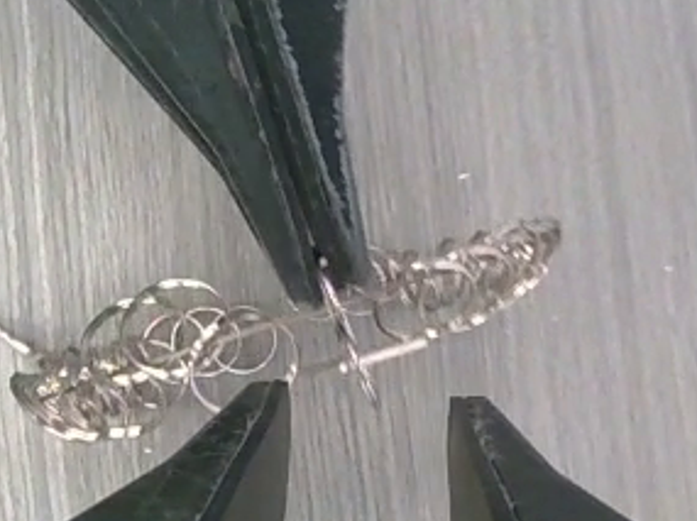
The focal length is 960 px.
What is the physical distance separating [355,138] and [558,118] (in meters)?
0.08

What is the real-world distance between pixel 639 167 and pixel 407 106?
9.1 cm

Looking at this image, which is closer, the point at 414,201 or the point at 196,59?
the point at 196,59

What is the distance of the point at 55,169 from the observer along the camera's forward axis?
1.034ft

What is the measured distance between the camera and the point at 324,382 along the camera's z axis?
32.5cm

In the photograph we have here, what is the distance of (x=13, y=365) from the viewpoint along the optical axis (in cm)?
30.7

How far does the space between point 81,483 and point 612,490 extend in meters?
0.18

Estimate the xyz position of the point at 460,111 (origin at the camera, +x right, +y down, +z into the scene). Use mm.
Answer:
(40, -53, 343)

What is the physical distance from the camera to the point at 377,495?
32.3cm

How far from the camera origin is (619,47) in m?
0.36

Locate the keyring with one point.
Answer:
(172, 353)

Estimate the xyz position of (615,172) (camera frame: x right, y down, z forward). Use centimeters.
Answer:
(9.8, -3.2, 35.2)

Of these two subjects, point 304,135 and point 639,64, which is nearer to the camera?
point 304,135

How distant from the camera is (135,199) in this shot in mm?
319

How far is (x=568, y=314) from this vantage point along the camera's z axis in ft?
1.12

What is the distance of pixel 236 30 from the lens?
139mm

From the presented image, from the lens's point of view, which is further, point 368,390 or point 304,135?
point 368,390

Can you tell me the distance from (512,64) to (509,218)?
0.185 feet
